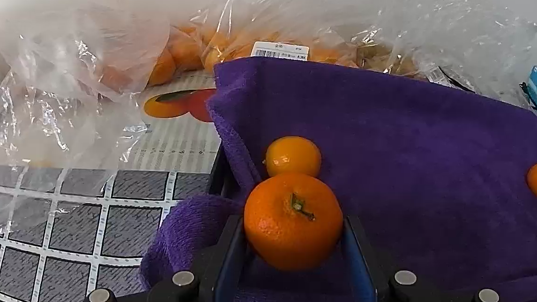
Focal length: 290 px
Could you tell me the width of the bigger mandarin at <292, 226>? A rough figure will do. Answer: Something like 4 centimeters.
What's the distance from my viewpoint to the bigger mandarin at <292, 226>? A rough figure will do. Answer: The camera is 10 centimeters from the bigger mandarin at <292, 226>.
